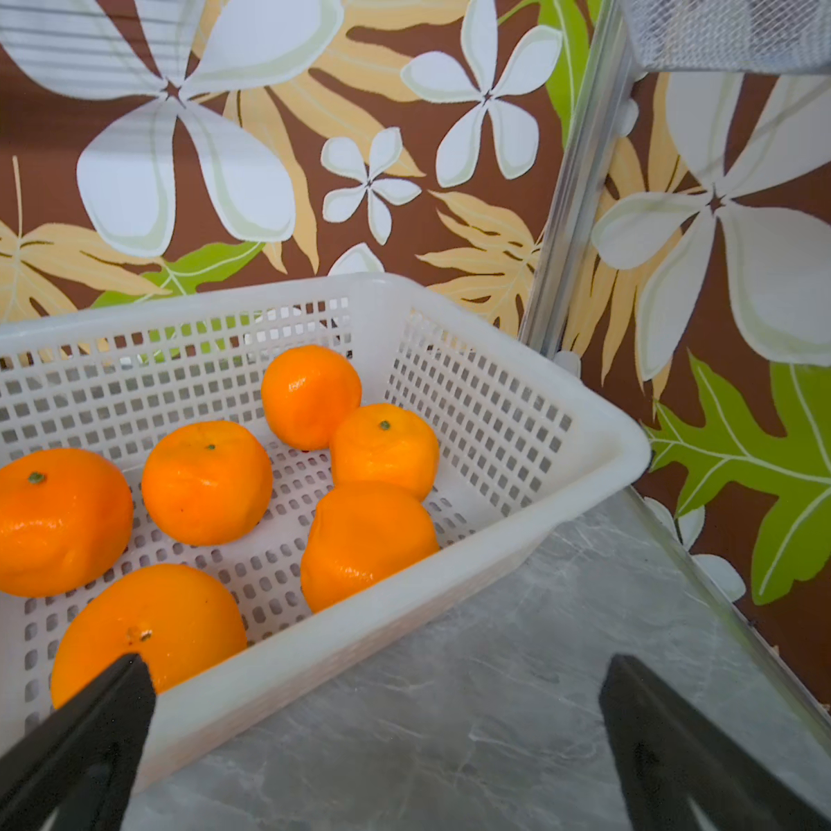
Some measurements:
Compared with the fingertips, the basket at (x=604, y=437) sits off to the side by 11.9 cm right.
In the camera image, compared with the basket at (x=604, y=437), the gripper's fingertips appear lower.
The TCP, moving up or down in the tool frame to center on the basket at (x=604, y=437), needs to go 3.1 cm down.
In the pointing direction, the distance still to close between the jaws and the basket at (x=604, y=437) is 15.3 cm.
